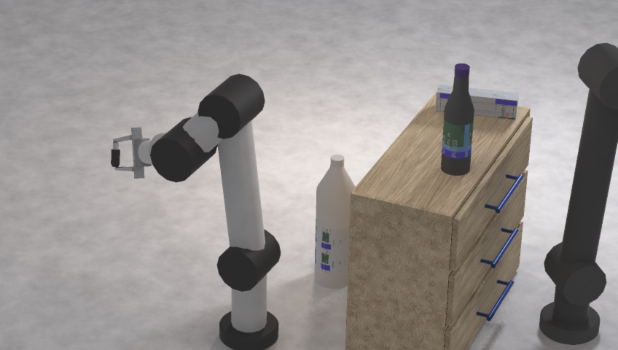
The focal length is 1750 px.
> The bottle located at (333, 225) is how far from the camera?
3.84 m
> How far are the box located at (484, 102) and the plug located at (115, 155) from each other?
0.80 m
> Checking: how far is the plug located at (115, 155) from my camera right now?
3.69 m
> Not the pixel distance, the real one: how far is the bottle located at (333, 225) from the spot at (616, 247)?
0.72 m
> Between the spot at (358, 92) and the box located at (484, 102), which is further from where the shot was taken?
the spot at (358, 92)
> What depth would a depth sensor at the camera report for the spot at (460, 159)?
3.53 m
